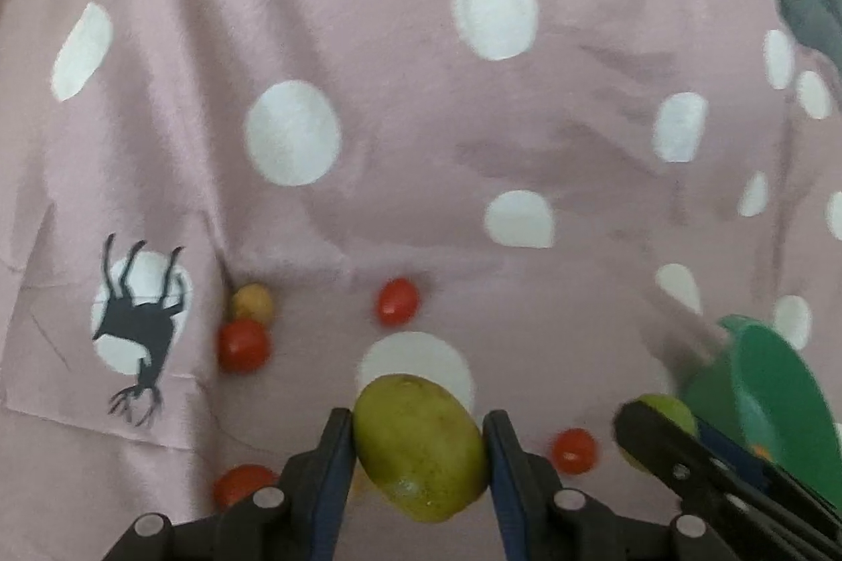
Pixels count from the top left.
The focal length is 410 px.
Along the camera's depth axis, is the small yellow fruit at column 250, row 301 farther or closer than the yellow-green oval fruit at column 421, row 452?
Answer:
farther
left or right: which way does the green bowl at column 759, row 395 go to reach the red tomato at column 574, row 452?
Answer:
left
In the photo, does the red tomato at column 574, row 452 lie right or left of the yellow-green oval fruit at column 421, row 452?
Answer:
right
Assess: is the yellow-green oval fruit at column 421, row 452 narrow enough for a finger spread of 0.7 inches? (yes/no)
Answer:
No
